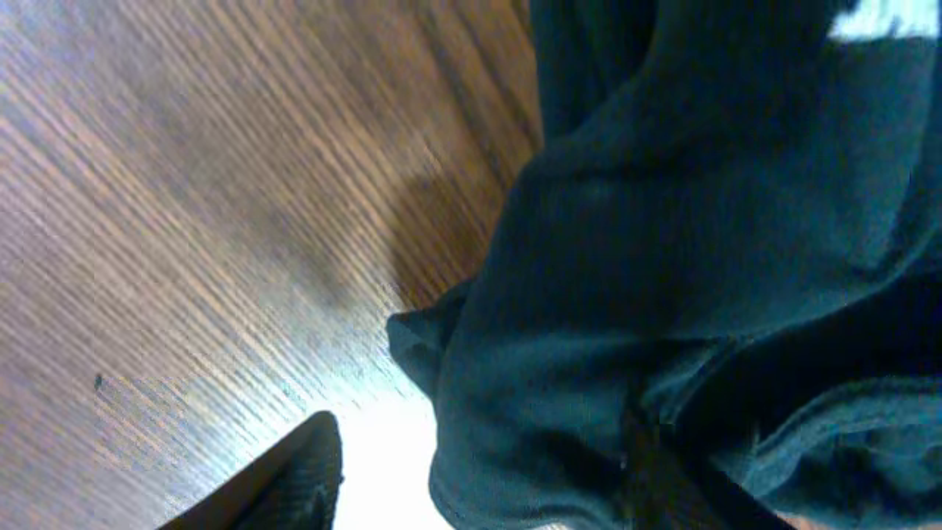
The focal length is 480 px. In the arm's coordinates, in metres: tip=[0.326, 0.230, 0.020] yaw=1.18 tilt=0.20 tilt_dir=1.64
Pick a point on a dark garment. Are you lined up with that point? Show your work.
Dark garment: at (704, 286)
Where the gripper would land: (465, 438)
Gap right in the picture ≈ 0.039 m
Gap up in the picture ≈ 0.034 m
Picture right, in the arm's axes = (cos(yaw), sin(yaw)) = (cos(1.18), sin(1.18)) = (0.381, 0.925)
Picture up, in the arm's axes = (-sin(yaw), cos(yaw)) = (-0.925, 0.381)
Move = gap right × picture right + gap up × picture up = 0.039 × (0.381, 0.925) + 0.034 × (-0.925, 0.381) = (-0.017, 0.049) m
Goal = tip + move = (0.326, 0.230) + (-0.017, 0.049) = (0.309, 0.279) m
Length of the move = √((-0.017)² + 0.049²) = 0.052 m
Lined up (within 0.02 m)? 0.052 ≥ 0.02, so no
